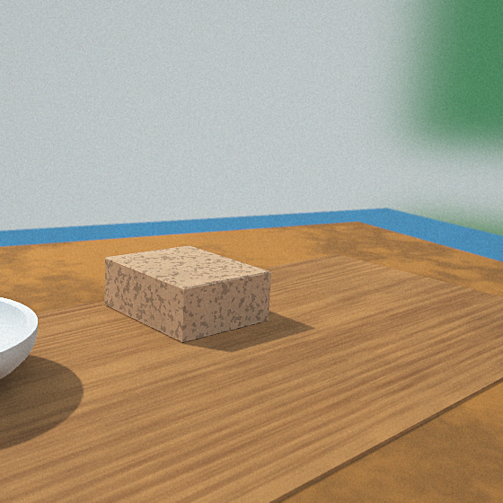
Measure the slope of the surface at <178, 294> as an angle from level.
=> Around 90 deg
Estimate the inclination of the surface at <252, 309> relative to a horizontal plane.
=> Around 90 deg
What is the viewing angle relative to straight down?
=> Around 77 deg
